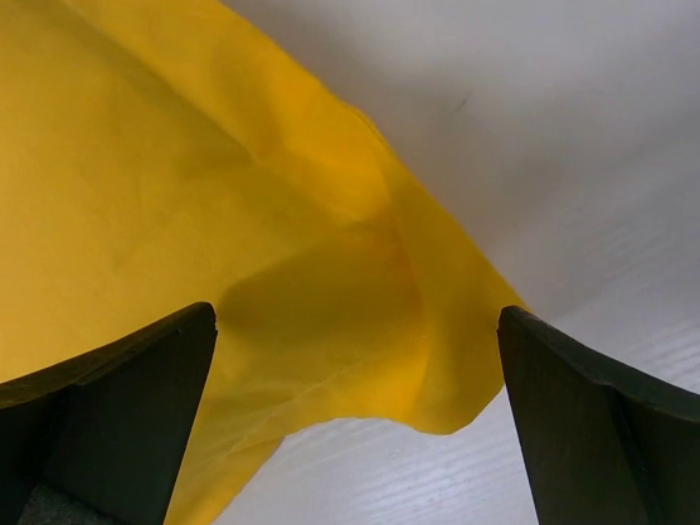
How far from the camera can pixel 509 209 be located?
0.215 metres

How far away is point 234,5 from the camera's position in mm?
241

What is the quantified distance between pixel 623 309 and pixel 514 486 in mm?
99

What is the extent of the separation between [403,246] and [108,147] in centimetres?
10.0

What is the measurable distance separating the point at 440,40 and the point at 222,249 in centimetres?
13.6

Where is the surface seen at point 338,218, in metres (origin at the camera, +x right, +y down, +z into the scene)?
(-0.004, -0.015, 0.167)

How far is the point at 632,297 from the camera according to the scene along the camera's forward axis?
20.5cm

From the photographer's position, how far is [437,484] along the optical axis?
0.245 m

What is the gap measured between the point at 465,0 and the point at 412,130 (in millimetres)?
59

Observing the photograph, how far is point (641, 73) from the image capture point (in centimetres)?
19.2

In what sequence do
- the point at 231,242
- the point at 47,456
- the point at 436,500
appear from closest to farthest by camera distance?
the point at 47,456 < the point at 231,242 < the point at 436,500

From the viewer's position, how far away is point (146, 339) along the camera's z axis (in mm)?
114

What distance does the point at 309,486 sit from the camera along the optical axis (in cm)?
26.8

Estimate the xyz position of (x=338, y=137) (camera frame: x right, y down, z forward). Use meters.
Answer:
(-0.004, -0.043, 0.171)

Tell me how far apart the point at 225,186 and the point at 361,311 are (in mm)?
61

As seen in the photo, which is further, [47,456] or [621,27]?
[621,27]

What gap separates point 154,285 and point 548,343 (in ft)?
0.387

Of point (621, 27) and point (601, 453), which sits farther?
point (621, 27)

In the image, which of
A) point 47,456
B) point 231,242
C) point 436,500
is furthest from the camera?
point 436,500

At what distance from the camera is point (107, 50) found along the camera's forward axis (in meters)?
0.174

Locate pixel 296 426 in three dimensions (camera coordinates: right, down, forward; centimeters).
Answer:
(-2.6, 8.0, 24.3)

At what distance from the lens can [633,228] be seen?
0.201 meters

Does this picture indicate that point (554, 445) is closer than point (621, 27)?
Yes
